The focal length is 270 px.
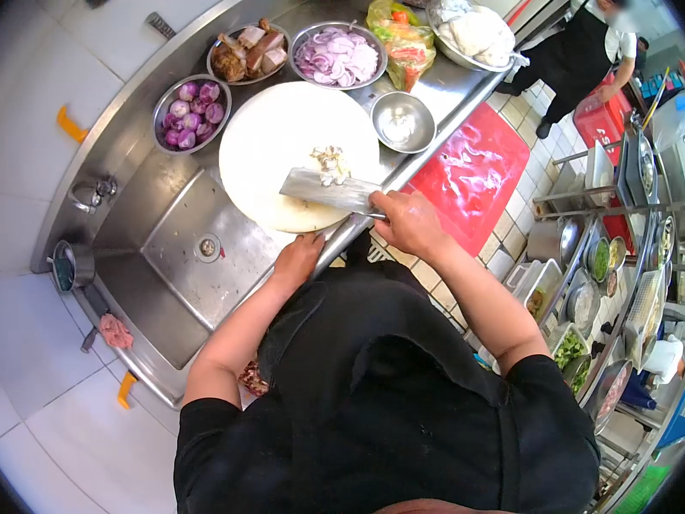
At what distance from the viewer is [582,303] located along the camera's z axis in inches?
37.25

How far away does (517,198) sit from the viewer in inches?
63.62

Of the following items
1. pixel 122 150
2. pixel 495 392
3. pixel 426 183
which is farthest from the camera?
pixel 426 183

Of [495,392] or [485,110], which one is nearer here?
[495,392]

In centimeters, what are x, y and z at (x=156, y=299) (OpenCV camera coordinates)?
(-81.8, 20.0, 94.8)

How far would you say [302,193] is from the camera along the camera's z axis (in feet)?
1.67

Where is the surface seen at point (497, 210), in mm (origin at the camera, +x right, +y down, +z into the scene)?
(662, -187, 972)

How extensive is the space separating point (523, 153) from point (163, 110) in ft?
4.64

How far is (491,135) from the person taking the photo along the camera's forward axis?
0.95m

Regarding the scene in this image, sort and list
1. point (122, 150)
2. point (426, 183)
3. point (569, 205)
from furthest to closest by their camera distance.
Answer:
point (569, 205)
point (426, 183)
point (122, 150)

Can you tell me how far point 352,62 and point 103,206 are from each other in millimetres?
833

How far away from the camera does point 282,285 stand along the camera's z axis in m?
0.51

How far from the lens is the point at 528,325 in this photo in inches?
12.64

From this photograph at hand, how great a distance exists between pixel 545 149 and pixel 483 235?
60.04 inches

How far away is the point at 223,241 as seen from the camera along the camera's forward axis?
964 mm

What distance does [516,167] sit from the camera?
95.6 cm

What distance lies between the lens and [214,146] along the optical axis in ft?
1.88

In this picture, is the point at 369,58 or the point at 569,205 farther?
the point at 569,205

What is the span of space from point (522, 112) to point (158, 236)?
8.434 feet

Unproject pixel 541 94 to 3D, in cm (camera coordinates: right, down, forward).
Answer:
(183.4, -144.4, 153.8)

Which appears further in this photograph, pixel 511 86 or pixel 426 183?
pixel 511 86

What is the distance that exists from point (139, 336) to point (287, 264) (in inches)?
23.27

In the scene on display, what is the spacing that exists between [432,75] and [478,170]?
452mm
